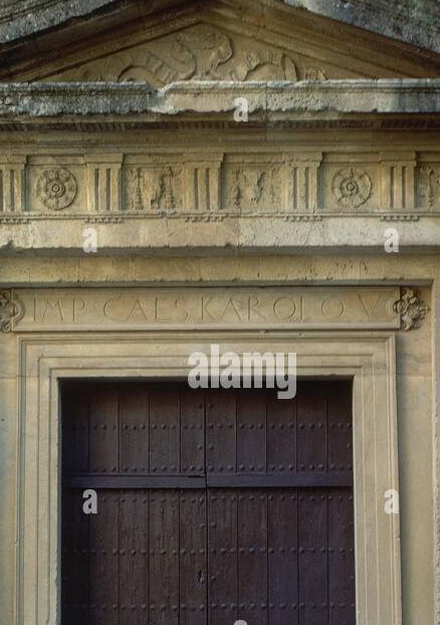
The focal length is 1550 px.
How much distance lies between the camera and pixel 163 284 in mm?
9218

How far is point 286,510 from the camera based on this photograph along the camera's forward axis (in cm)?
932

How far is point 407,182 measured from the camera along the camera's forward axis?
9058 mm

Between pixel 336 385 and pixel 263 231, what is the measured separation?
1.10m

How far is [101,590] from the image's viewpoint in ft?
30.4

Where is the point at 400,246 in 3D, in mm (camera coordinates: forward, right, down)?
(9025, 1044, -380)

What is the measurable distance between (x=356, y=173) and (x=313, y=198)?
0.97 feet

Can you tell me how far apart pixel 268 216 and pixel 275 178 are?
239 mm

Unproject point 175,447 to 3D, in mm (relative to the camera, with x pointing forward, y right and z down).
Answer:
(9385, -271, 818)

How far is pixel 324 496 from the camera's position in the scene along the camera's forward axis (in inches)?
368

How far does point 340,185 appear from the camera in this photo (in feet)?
29.9

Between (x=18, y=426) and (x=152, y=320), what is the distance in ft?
3.33

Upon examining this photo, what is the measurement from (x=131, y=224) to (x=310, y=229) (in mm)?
1039

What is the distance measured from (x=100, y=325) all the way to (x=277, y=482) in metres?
1.42

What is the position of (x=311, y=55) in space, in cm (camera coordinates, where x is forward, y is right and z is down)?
(920, 54, -150)

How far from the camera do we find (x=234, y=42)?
927 centimetres

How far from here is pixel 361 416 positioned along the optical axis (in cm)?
922

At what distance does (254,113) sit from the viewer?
8814 mm
